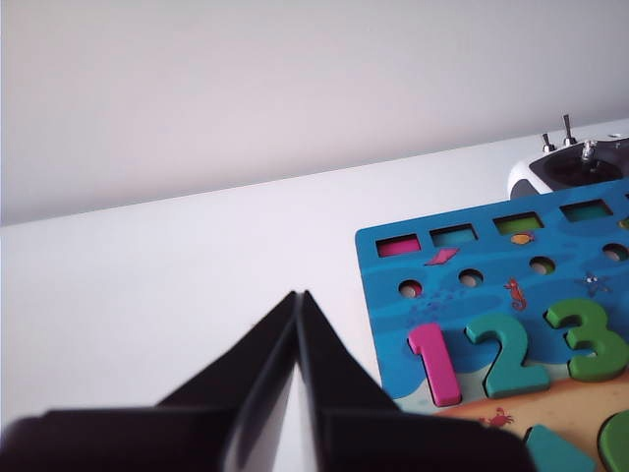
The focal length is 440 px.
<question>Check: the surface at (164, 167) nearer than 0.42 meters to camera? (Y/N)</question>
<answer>N</answer>
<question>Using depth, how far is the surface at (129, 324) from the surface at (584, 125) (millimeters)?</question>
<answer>about 554 millimeters</answer>
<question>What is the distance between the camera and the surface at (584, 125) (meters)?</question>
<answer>about 0.548 meters</answer>
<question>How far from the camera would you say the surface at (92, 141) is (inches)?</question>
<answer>about 20.6 inches</answer>
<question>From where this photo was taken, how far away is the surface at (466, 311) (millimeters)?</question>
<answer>about 231 millimeters</answer>
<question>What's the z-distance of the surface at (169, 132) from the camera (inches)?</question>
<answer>about 20.5 inches</answer>
